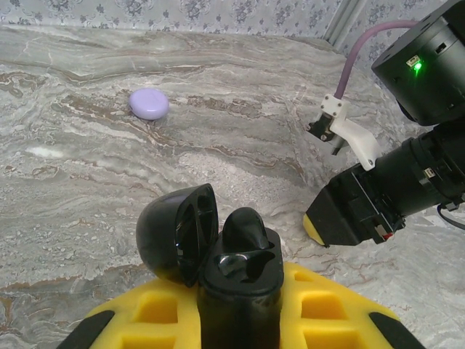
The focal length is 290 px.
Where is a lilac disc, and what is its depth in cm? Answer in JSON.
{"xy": [149, 103], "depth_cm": 35.4}
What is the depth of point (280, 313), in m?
0.063
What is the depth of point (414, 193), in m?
0.226
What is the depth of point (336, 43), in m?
0.805
